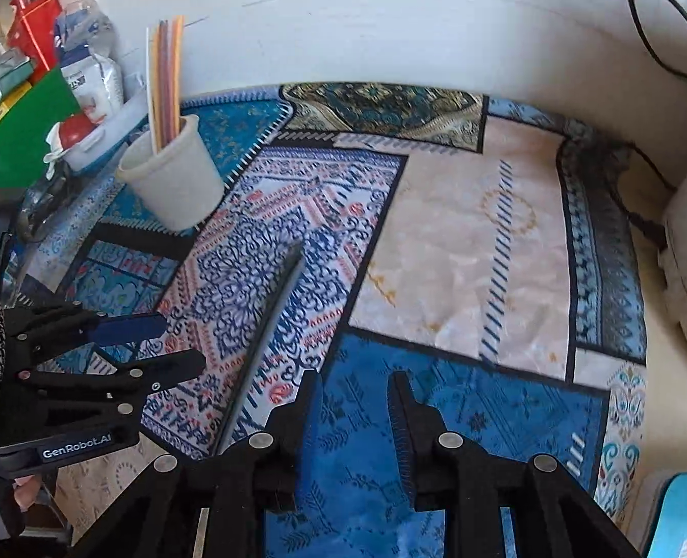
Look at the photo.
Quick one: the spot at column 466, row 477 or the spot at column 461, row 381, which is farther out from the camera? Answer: spot at column 461, row 381
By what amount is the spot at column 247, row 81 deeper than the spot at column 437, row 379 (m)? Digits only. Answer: 0.185
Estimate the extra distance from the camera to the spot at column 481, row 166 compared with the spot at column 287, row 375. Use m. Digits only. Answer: 0.080
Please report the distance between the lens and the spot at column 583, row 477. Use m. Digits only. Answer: 0.135
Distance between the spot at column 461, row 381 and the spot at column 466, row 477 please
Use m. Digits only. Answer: 0.142
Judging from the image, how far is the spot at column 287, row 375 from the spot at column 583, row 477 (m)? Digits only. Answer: 0.227
